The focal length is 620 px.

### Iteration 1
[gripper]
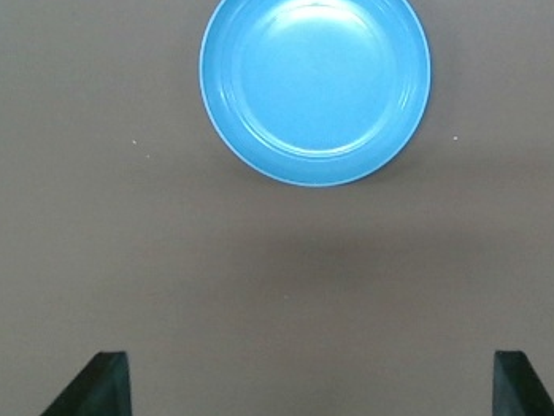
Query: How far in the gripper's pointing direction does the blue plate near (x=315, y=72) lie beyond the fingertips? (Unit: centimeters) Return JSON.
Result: {"answer_cm": 39}

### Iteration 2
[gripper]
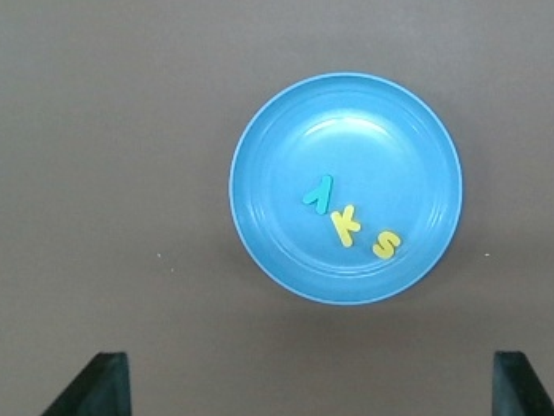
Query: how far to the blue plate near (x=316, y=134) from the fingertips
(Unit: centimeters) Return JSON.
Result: {"answer_cm": 38}
